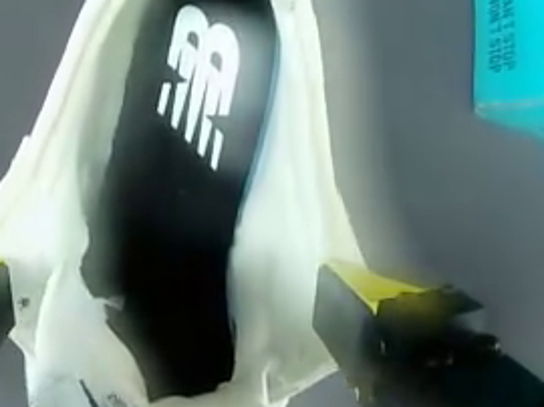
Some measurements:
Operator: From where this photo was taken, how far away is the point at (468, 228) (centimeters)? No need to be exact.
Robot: Around 25 centimeters.
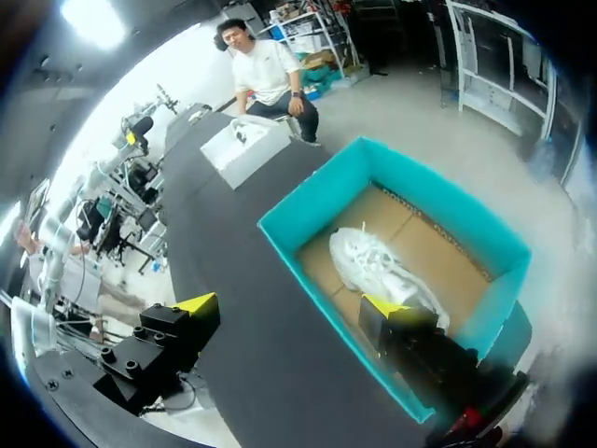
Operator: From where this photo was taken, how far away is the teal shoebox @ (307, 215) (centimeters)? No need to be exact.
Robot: Around 41 centimeters.
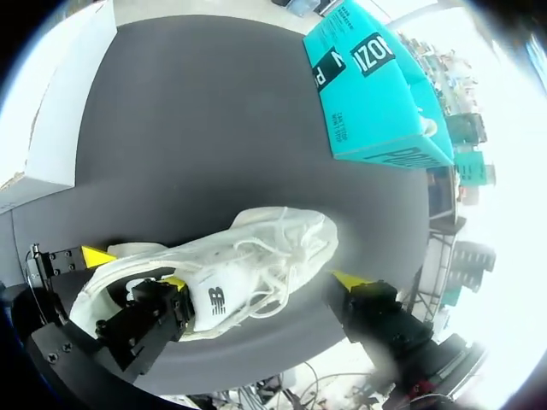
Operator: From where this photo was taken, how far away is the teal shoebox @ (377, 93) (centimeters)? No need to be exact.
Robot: Around 16 centimeters.
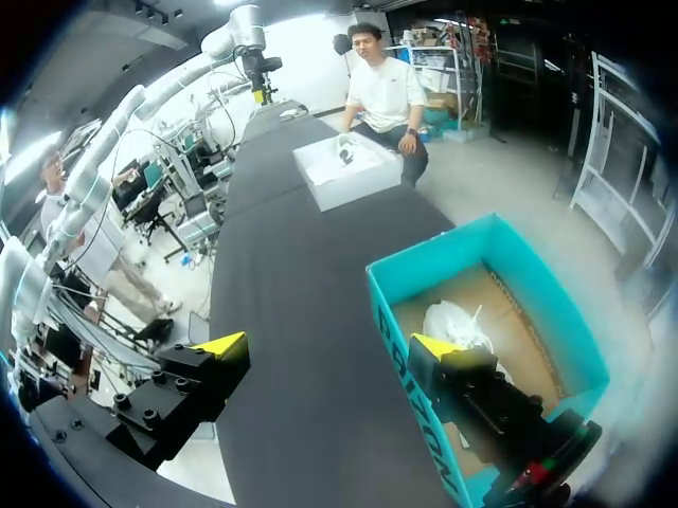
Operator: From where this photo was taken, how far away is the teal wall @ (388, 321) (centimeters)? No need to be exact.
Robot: Around 29 centimeters.
